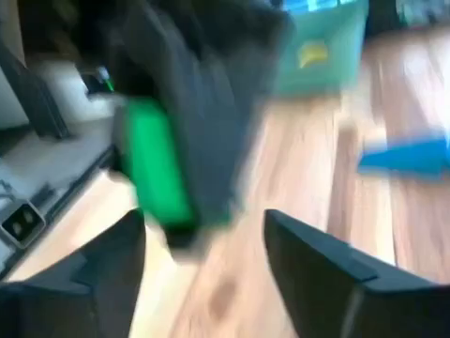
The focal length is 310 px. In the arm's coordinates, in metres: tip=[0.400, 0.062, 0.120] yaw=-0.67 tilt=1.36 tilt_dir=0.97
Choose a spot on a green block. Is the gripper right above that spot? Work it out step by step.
Green block: pixel (154, 174)
Going straight down, the gripper lands at: (209, 222)
Error right in the image ≈ -0.009 m
Error up in the image ≈ -0.007 m (measured in the arm's xy plane; from this camera angle, the point appears above the landing spot)
Image right, in the arm's axes = (cos(yaw), sin(yaw)) = (cos(-0.67), sin(-0.67)) = (0.784, -0.621)
Image up, in the arm's axes = (-sin(yaw), cos(yaw)) = (0.621, 0.784)
Move = error right × image right + error up × image up = -0.009 × (0.784, -0.621) + (-0.007) × (0.621, 0.784) = (-0.011, 0.000) m
Goal = tip + move = (0.400, 0.062) + (-0.011, 0.000) = (0.389, 0.062) m
Distance to move = √((-0.011)² + 0.000²) = 0.011 m
Lined up (within 0.02 m)? 0.011 < 0.02, so yes
